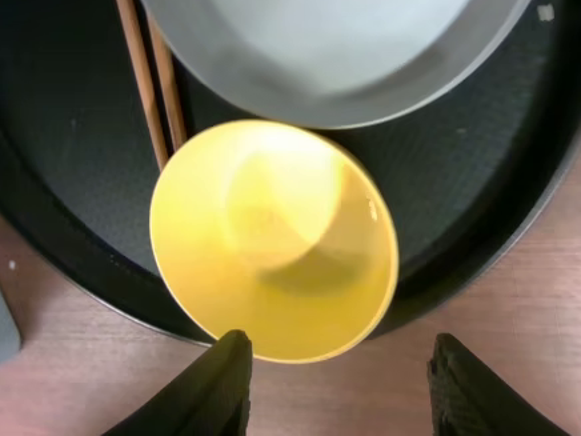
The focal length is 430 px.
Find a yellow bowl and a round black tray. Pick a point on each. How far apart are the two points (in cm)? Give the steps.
Yellow bowl: at (275, 242), depth ≈ 24.5 cm
Round black tray: at (25, 74), depth ≈ 25.6 cm
Gap in the image plane ≈ 18.1 cm
Depth gap = 25.6 − 24.5 = 1.1 cm
Distance = √(gap in the image plane² + depth gap²) = √(18.1² + 1.1²) = 18.1 cm
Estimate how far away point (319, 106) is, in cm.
21.0
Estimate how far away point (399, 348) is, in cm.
25.6
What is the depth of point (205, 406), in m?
0.07
